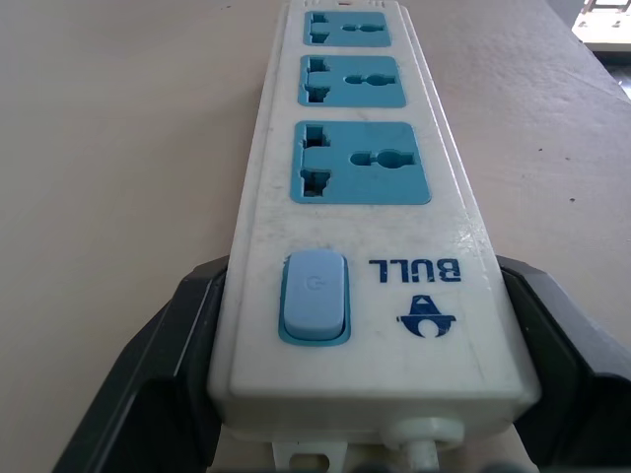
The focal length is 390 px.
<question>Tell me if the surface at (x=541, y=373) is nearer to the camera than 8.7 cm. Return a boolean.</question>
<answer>true</answer>
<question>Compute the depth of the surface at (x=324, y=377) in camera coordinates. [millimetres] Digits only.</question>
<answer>65</answer>
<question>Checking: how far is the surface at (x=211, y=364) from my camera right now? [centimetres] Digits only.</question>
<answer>6.8</answer>
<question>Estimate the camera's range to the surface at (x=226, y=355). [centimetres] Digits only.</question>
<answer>6.8</answer>
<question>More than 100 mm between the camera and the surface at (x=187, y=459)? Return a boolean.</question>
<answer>false</answer>
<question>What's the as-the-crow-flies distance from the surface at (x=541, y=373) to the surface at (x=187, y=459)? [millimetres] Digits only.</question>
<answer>63</answer>
